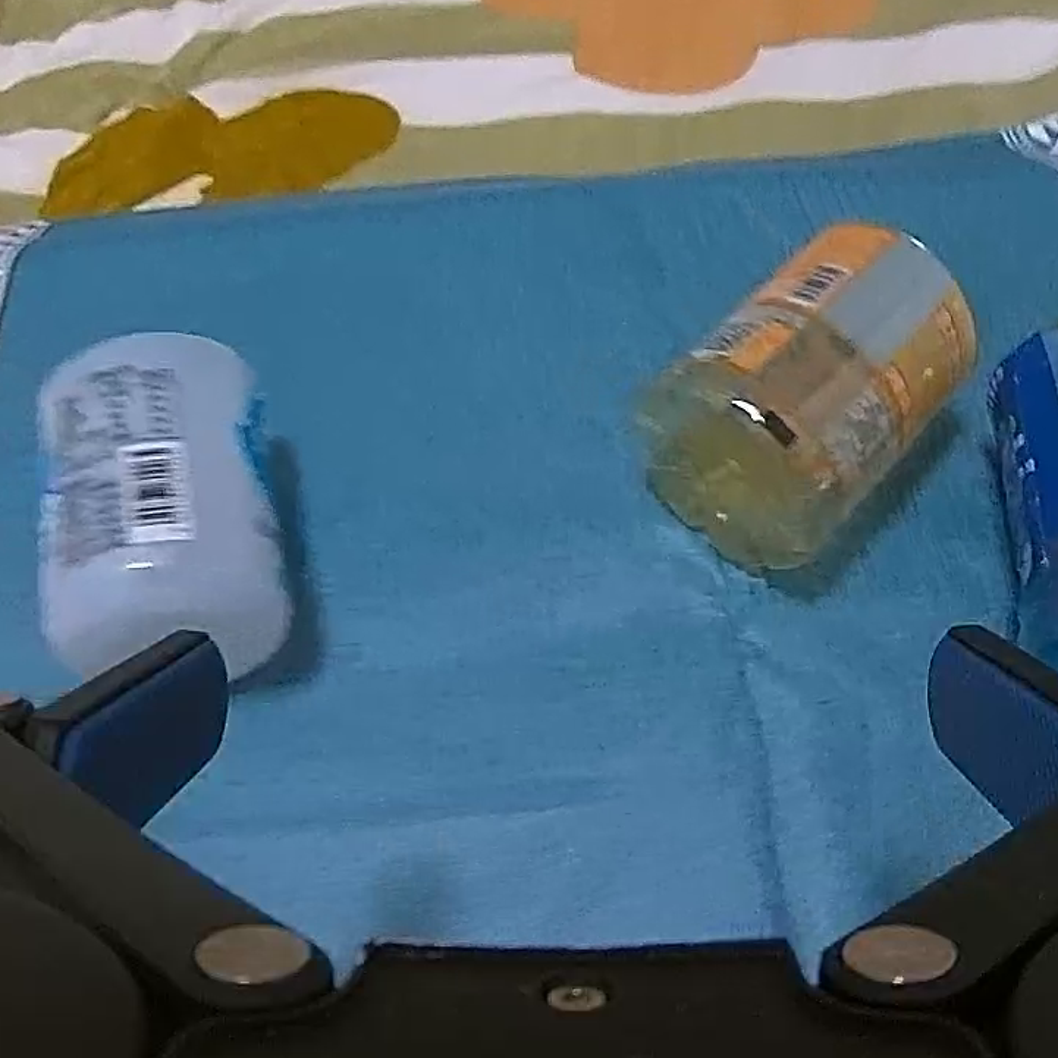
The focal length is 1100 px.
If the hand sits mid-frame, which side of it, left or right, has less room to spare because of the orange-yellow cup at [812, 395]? right
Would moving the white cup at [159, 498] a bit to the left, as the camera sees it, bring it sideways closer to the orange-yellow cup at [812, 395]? no
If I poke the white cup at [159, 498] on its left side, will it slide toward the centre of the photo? yes
